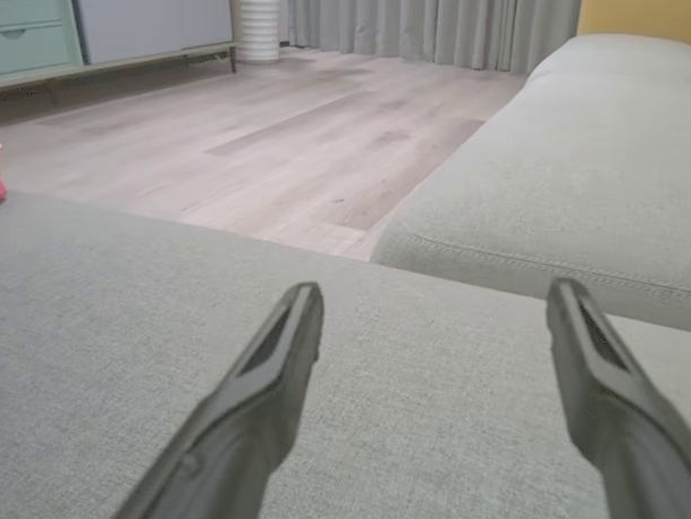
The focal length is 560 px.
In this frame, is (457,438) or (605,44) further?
(605,44)

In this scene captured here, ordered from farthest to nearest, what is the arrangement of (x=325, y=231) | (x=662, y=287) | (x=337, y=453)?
(x=325, y=231) > (x=662, y=287) > (x=337, y=453)

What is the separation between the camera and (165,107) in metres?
2.415

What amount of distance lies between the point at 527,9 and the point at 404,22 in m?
0.820

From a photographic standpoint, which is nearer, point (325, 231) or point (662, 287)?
point (662, 287)

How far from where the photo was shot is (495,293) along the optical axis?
1.336 feet

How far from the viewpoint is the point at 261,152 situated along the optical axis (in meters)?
1.887

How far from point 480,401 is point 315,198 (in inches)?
50.94

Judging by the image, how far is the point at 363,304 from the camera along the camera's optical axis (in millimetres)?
361

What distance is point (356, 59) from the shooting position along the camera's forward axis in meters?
3.679

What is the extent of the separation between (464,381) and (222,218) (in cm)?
118.7

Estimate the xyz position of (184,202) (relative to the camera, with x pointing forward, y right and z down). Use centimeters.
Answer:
(150.0, -40.6, -14.5)

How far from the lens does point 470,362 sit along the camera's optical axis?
0.299m

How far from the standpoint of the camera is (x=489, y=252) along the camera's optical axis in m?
0.527

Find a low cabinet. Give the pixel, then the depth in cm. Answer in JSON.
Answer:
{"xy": [62, 21], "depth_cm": 219.1}

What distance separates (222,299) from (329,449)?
14.9cm

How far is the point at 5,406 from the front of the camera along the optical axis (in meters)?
0.279

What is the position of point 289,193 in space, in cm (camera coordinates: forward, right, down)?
(156.3, -14.8, -18.0)
